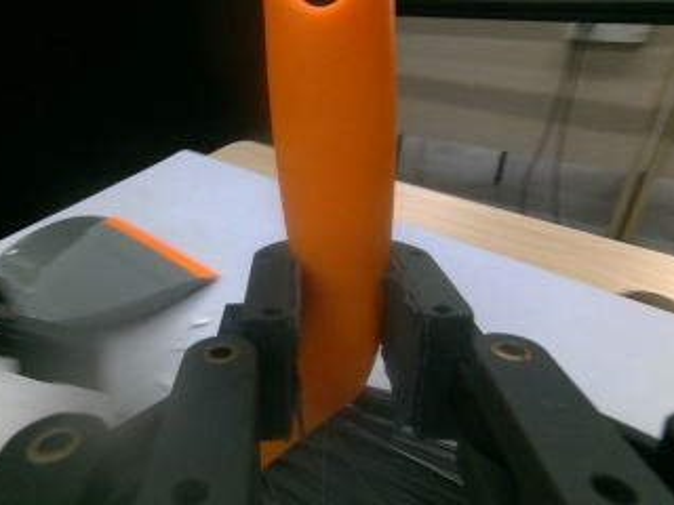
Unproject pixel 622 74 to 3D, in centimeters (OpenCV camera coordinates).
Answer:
(69.6, -43.7, 118.2)

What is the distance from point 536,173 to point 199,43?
112.9 cm

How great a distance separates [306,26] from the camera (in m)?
0.076

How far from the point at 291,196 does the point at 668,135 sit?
4.691ft

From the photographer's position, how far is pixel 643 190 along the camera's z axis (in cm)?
131.9

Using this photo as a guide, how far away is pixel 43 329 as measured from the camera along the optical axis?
163mm

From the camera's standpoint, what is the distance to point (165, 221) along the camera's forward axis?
473mm

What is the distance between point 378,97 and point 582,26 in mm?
1339

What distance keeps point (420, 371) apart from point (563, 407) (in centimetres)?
2.4

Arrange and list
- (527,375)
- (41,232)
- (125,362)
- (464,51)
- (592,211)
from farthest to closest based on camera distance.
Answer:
(592,211) → (464,51) → (41,232) → (125,362) → (527,375)

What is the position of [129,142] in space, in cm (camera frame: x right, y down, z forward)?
(-35.5, -18.9, 75.1)

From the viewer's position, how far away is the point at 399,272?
0.094m

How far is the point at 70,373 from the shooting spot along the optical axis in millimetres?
167

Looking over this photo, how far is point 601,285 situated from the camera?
15.49 inches

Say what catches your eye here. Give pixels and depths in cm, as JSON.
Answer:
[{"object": "dustpan", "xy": [89, 266], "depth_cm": 41.1}]

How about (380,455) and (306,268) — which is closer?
(306,268)

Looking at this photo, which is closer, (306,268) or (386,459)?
(306,268)

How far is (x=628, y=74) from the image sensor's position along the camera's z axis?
1.176 m
